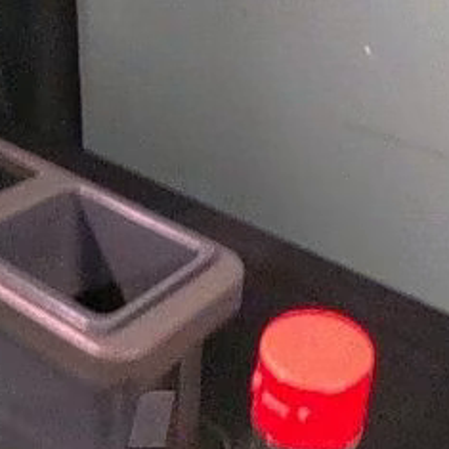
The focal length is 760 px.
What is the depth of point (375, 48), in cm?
78.6
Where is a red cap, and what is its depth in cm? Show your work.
Location: (316, 379)
Edges: (253, 373), (370, 392)
Size in pixels = sqrt((370 - 253)^2 + (392 - 373)^2) = 119 px
Physical size: about 2.9 cm
Distance = focal length * physical size / size in pixels = 760 * 2.9 / 119 = 18.5 cm
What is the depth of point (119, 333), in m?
0.200
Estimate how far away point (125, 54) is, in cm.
98.8
